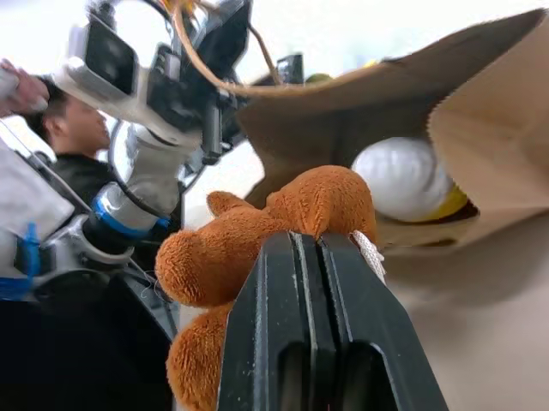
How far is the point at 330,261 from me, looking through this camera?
7.1 cm

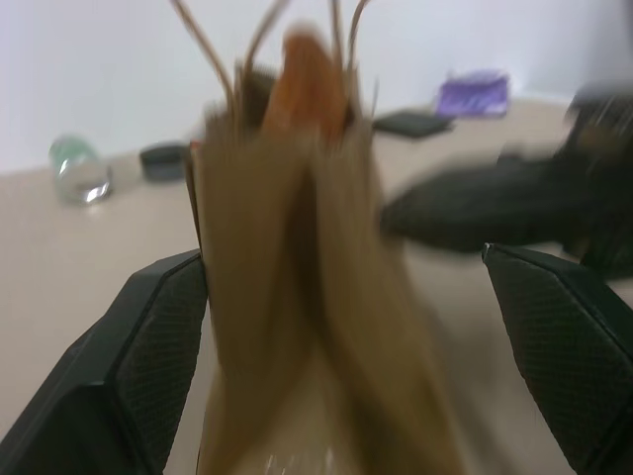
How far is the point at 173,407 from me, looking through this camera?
7.3 cm

